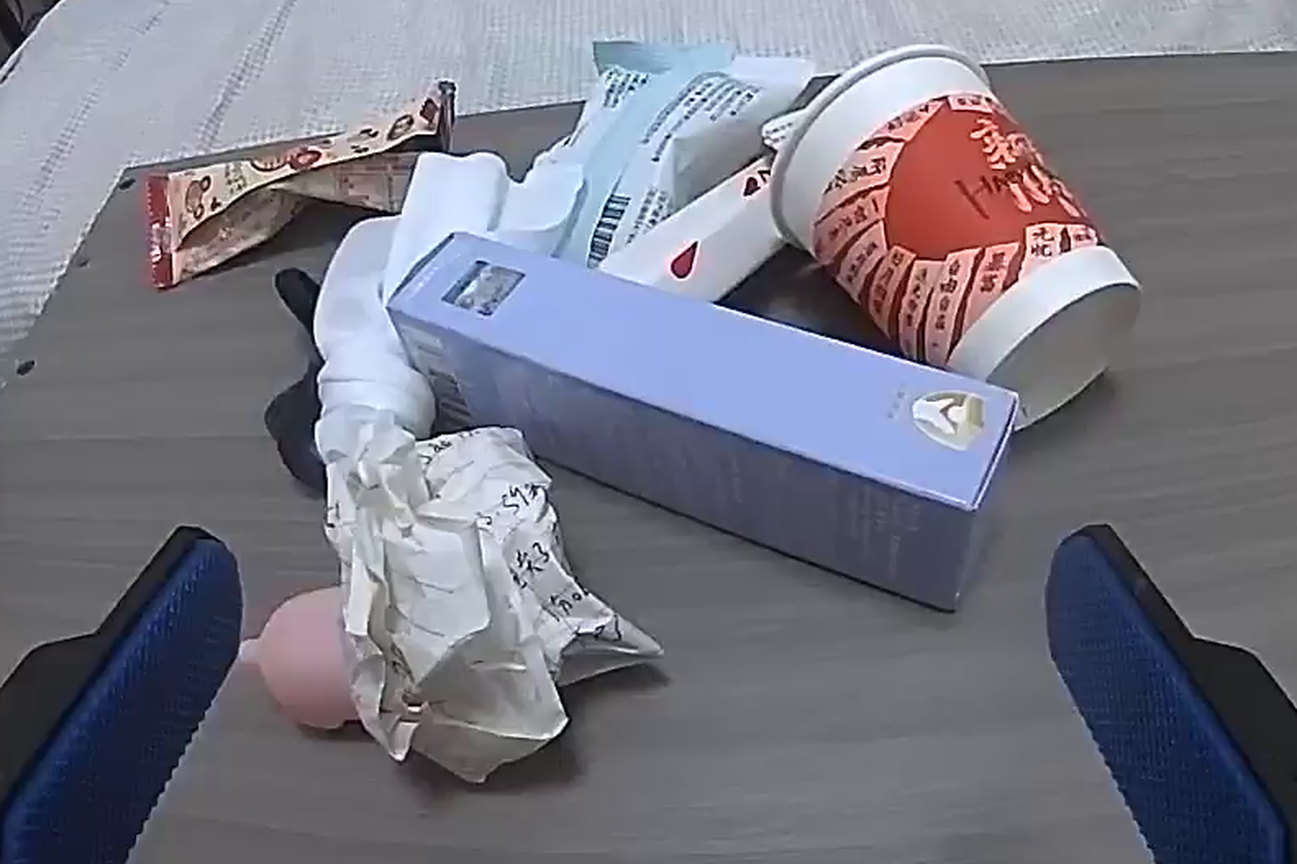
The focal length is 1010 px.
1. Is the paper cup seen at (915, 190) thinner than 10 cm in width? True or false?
true
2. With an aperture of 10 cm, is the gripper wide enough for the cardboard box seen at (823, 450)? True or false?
true
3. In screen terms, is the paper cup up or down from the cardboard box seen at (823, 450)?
up
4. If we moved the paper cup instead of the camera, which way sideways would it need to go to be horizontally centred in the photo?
left
